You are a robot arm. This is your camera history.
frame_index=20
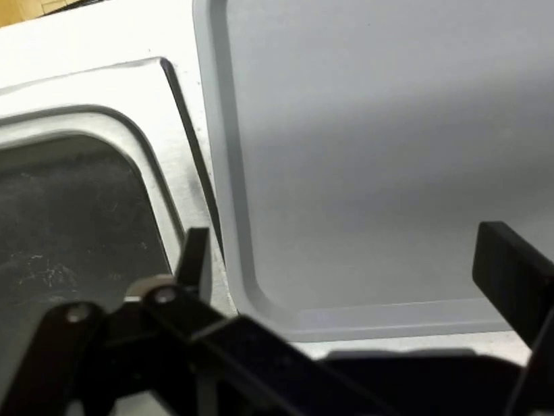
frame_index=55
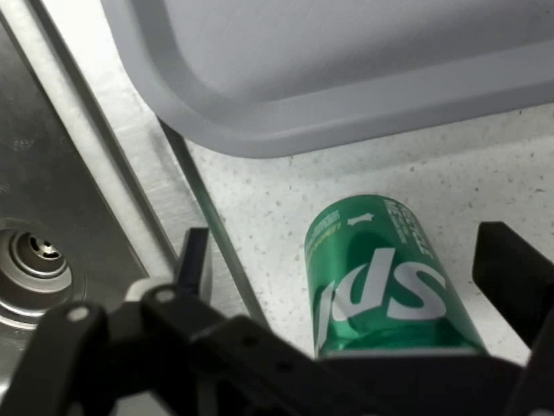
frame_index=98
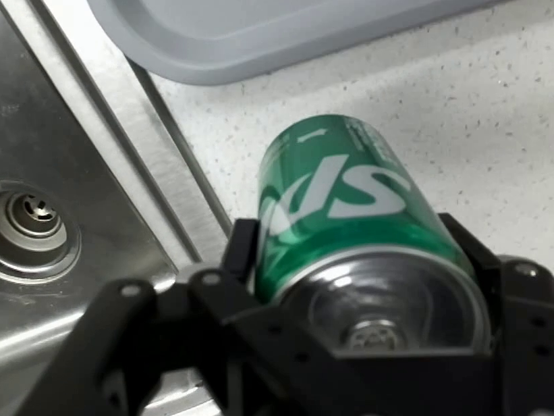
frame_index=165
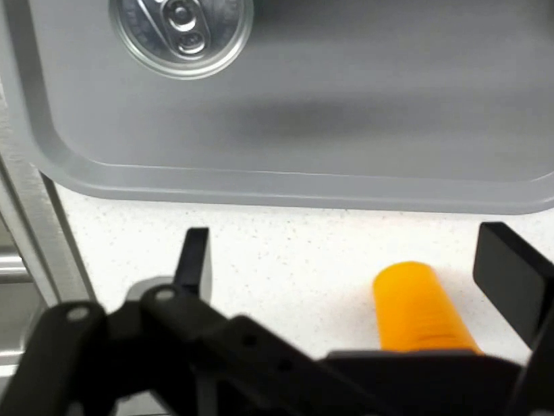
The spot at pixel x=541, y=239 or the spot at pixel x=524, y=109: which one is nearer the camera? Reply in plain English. Weighing the spot at pixel x=541, y=239 against the spot at pixel x=524, y=109 for camera distance, the nearer is the spot at pixel x=524, y=109.
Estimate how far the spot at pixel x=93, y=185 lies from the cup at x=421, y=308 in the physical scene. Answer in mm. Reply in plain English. Straight-line distance, the cup at x=421, y=308 to the spot at pixel x=93, y=185: 264 millimetres.
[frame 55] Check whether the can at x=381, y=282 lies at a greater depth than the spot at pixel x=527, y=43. no
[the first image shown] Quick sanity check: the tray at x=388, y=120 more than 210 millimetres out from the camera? yes
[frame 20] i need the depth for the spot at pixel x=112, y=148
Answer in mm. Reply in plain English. The camera is separated from the spot at pixel x=112, y=148 by 364 millimetres.
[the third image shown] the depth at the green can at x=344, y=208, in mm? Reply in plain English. Relative to the camera, the green can at x=344, y=208 sits at a depth of 134 millimetres.
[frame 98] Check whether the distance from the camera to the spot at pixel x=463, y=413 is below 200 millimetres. yes
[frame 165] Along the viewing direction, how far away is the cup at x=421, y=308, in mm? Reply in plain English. Along the camera's viewing axis, the cup at x=421, y=308 is 394 millimetres out.
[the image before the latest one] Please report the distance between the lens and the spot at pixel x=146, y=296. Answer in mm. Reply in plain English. The distance between the lens and the spot at pixel x=146, y=296 is 116 millimetres.
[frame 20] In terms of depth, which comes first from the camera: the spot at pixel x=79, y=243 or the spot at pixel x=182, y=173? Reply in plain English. In the depth comparison of the spot at pixel x=79, y=243 and the spot at pixel x=182, y=173, the closer one is the spot at pixel x=182, y=173.
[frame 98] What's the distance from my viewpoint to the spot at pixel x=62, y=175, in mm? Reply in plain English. The distance from the camera to the spot at pixel x=62, y=175 is 436 millimetres.
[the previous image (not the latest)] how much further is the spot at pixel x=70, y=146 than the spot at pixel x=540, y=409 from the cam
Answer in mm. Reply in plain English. Along the optical axis, the spot at pixel x=70, y=146 is offset behind the spot at pixel x=540, y=409 by 342 millimetres.
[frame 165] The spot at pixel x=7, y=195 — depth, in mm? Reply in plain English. The distance from the camera to the spot at pixel x=7, y=195 is 364 millimetres.
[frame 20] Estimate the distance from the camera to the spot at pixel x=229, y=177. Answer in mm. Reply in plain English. The depth of the spot at pixel x=229, y=177 is 348 millimetres.
